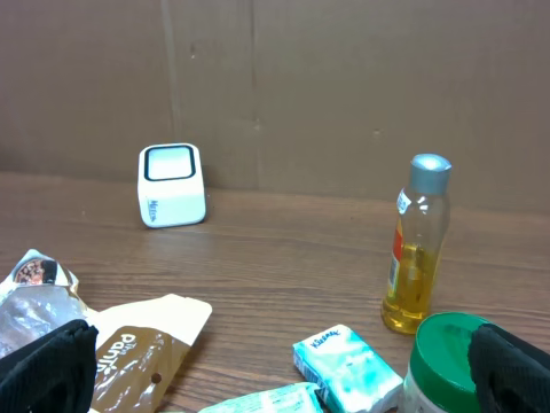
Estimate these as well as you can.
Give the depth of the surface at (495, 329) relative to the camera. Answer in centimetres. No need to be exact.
Close to 8 cm.
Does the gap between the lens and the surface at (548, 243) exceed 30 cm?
Yes.
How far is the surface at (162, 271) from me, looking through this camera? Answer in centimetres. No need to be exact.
Its depth is about 44 cm.
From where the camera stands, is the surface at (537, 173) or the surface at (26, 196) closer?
The closer one is the surface at (537, 173).
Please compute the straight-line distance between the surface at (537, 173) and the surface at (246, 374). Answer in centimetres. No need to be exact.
approx 51 cm
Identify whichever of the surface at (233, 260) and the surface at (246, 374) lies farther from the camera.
The surface at (233, 260) lies farther out.
